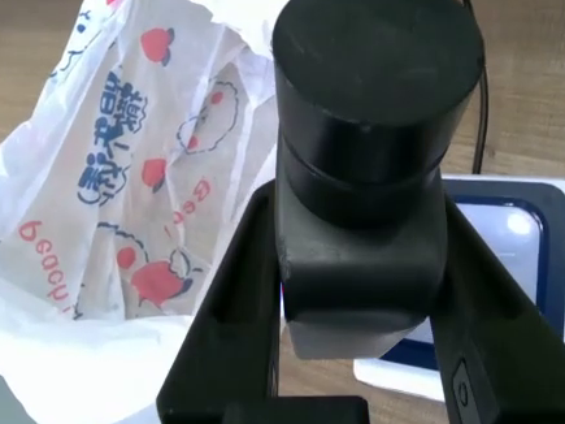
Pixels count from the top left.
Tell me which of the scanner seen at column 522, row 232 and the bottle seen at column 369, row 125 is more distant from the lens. scanner
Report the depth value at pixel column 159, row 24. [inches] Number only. 13.5
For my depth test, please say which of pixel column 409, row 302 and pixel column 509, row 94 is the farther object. pixel column 509, row 94
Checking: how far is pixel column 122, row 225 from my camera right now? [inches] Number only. 13.9
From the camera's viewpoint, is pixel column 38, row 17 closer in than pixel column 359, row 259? No.
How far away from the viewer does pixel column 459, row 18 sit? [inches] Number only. 2.3
